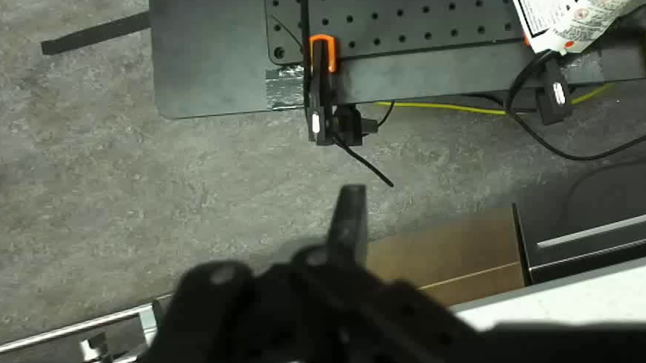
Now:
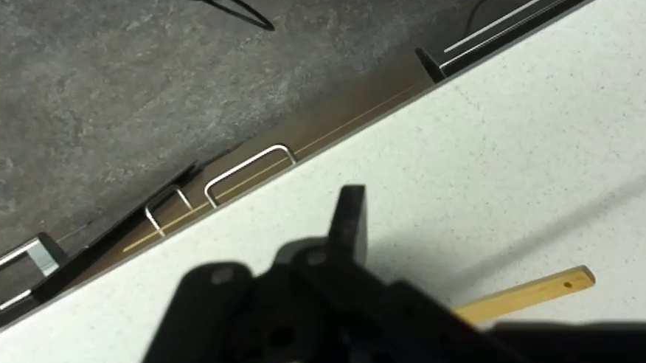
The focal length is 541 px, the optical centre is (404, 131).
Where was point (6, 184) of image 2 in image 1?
[132, 232]
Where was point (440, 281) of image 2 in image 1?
out of view
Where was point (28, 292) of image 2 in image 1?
[133, 358]
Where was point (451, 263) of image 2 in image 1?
out of view
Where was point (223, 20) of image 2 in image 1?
hidden
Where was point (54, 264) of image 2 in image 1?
[156, 330]
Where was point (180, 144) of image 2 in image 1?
[282, 235]
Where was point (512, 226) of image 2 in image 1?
out of view
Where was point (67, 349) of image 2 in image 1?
out of view
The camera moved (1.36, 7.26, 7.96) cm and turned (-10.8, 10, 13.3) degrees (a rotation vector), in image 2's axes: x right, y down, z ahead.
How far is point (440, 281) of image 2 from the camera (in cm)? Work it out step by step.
Match in image 1: out of view, so can't triangulate
Depth by eye ≈ 49.6 cm
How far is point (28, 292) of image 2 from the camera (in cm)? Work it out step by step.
Match in image 1: (133, 358)
Lens distortion: small
Without the rotation = (133, 358) rotated by (10.8, -10, -13.3) degrees = (81, 329)
Disparity in x = 81 − 28 = 53 px
Pixels from centre = 81 − 404 = -323 px
Depth = (focal length × move right − pixels from centre × move ahead) / disparity = (541 × 1.36 − (-323) × 7.96) / 53 = (735.76 − (-2571.08)) / 53 = 3306.84 / 53 = 62.4 cm
